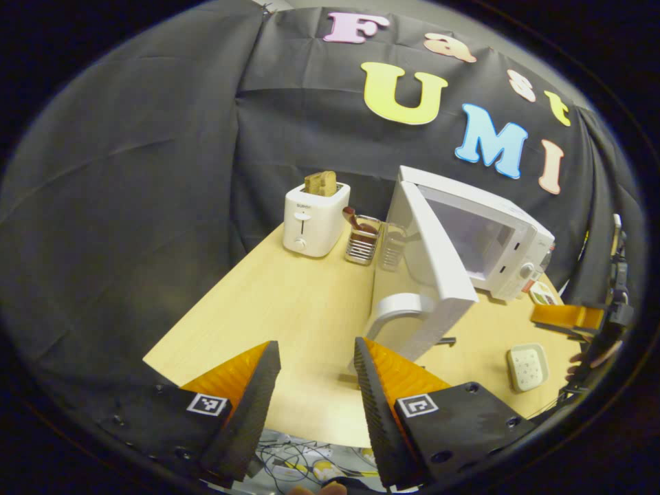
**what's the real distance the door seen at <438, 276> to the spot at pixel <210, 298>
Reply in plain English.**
A string stretched from the door seen at <438, 276> to the spot at pixel <210, 298> would measure 413 mm.

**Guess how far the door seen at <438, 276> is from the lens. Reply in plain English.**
The door seen at <438, 276> has a depth from the camera of 150 mm.

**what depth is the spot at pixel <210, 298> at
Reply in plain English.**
In camera coordinates, the spot at pixel <210, 298> has a depth of 388 mm.

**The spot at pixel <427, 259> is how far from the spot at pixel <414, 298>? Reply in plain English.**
The distance separating the spot at pixel <414, 298> and the spot at pixel <427, 259> is roughly 41 mm.

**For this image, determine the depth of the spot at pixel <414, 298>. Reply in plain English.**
The camera sees the spot at pixel <414, 298> at a depth of 172 mm.

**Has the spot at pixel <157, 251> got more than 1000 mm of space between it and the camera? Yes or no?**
no

